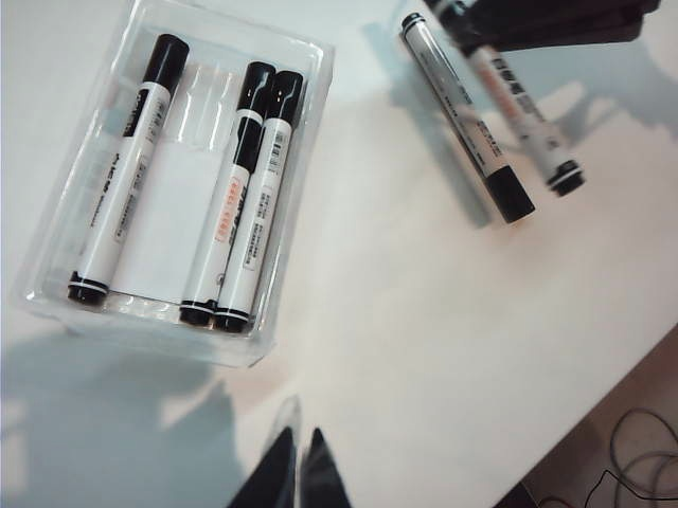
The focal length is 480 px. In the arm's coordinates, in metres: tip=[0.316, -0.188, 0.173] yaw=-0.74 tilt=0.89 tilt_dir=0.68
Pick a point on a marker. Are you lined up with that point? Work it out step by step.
Marker: at (109, 224)
Going straight down, the gripper lands at: (268, 443)
Error right in the image ≈ -0.080 m
Error up in the image ≈ 0.089 m
Image right, in the arm's axes = (cos(yaw), sin(yaw)) = (cos(-0.74), sin(-0.74)) = (0.738, -0.674)
Image up, in the arm's axes = (-sin(yaw), cos(yaw)) = (0.674, 0.738)
Move = error right * image right + error up * image up = -0.080 * (0.738, -0.674) + 0.089 * (0.674, 0.738) = (0.001, 0.120) m
Goal = tip + move = (0.316, -0.188) + (0.001, 0.120) = (0.317, -0.068) m
Distance to move = sqrt(0.001^2 + 0.120^2) = 0.120 m
Lined up (within 0.02 m)? 0.120 >= 0.02, so no
